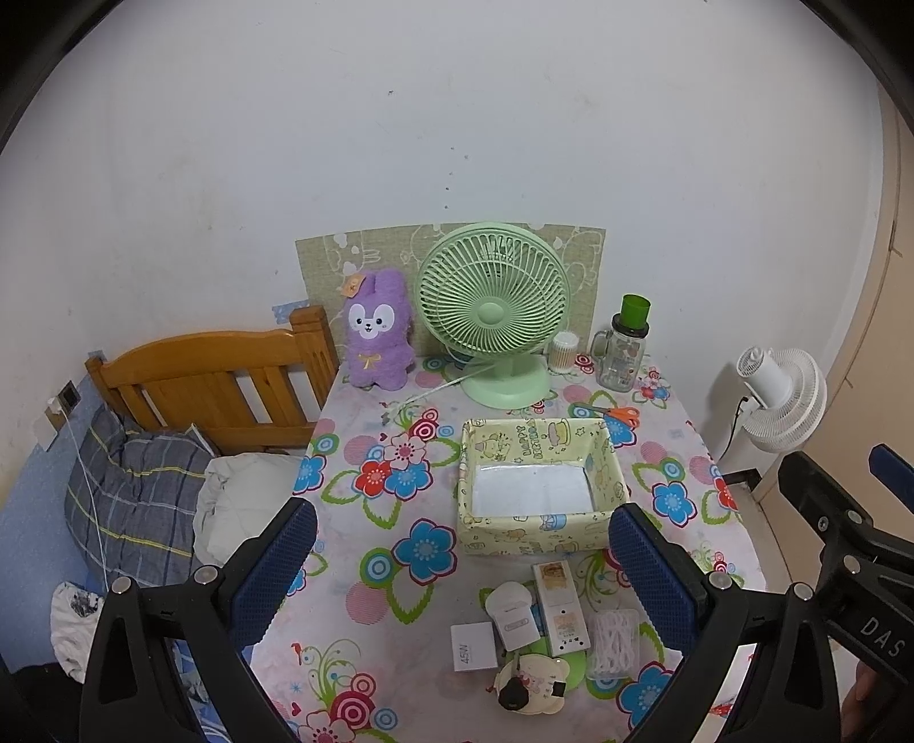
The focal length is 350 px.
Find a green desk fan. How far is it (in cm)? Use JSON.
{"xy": [493, 295], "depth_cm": 43.7}
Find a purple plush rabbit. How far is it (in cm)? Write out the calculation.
Pixel: (379, 354)
Endpoints: (374, 273), (384, 388)
Span in pixels = sqrt((384 - 374)^2 + (388 - 273)^2) = 115 px
Physical span: about 22.3 cm
Distance from the camera = focal length * physical span / span in pixels = 350 * 22.3 / 115 = 67.9 cm
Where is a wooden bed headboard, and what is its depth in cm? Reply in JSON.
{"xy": [185, 375], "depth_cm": 71.7}
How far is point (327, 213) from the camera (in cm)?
54.9
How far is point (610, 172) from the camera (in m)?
0.503
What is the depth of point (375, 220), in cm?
56.7
